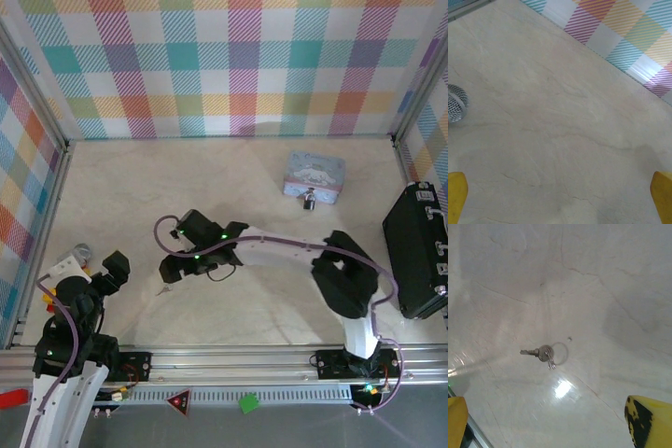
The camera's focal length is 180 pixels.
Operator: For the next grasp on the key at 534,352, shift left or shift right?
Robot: Left, as far as I can tell.
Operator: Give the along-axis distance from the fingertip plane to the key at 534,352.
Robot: I'd say 9.7 centimetres.
